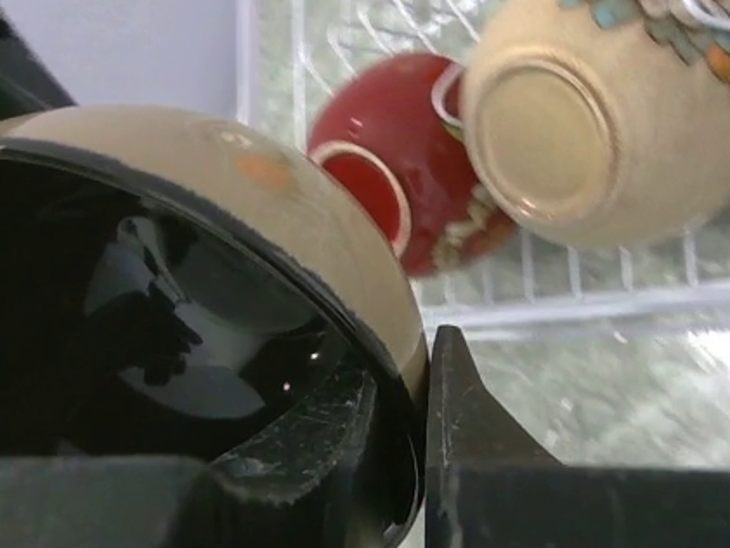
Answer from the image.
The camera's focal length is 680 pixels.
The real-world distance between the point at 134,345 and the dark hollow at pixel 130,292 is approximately 0.014 metres.
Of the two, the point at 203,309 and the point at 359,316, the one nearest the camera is the point at 359,316.
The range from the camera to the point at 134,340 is 0.173 metres.
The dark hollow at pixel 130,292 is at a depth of 0.170 metres.
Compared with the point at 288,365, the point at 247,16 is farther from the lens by 0.522 metres.
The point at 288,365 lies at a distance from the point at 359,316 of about 0.068 metres.
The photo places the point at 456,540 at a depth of 0.032 metres.
